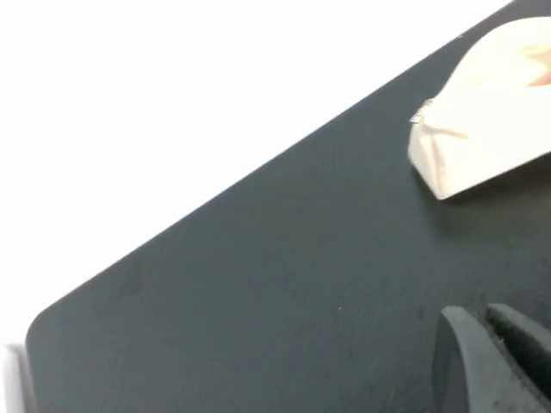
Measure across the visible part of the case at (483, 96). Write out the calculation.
Actual size: about 10.5 cm
Opposite edges: (465, 55), (515, 167)
Size in pixels = sqrt((515 - 465)^2 + (167 - 55)^2) = 123 px
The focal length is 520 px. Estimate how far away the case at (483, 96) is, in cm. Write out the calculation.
Distance from the camera = focal length * actual size / size in pixels = 520 * 10.5 / 123 = 44.4 cm
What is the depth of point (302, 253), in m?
0.523
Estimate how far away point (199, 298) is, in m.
0.532
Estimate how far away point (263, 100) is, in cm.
59.3
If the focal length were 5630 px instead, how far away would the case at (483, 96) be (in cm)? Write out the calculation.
Distance from the camera = focal length * actual size / size in pixels = 5630 * 10.5 / 123 = 480.6 cm
